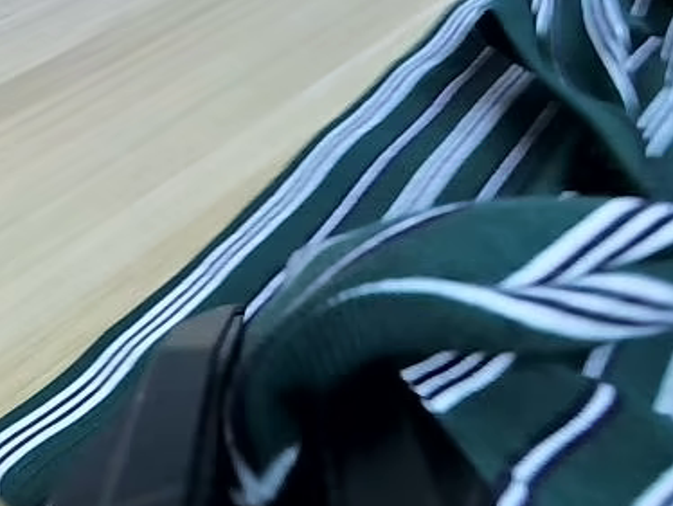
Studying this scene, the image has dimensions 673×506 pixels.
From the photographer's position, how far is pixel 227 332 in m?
0.076

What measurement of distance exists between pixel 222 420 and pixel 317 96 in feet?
0.660

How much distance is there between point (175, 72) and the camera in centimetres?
26.5

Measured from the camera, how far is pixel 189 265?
176 mm

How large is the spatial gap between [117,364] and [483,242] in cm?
11.8

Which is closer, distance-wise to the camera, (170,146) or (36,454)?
(36,454)

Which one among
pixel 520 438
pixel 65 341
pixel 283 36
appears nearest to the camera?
pixel 520 438

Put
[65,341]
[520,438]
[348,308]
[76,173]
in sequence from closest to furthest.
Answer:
[348,308] < [520,438] < [65,341] < [76,173]

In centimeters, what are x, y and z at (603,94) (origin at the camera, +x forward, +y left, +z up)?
(22.1, -9.7, 5.8)

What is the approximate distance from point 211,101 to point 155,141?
0.116ft

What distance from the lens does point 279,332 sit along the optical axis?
65 millimetres

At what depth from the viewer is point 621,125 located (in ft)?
0.667

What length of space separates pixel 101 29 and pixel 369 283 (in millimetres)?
305

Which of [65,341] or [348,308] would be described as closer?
[348,308]

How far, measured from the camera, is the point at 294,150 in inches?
8.65

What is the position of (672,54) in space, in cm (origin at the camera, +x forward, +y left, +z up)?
(23.8, -12.9, 7.7)

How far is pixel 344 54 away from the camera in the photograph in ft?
0.884

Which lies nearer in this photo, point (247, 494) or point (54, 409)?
point (247, 494)

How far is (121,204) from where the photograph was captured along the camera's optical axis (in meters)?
0.200

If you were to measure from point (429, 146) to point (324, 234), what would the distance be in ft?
0.201

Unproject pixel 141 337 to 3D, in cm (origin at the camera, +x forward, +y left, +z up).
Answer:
(15.6, 5.8, -2.5)

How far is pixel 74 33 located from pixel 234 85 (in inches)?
4.77

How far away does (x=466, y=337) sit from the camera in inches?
2.54
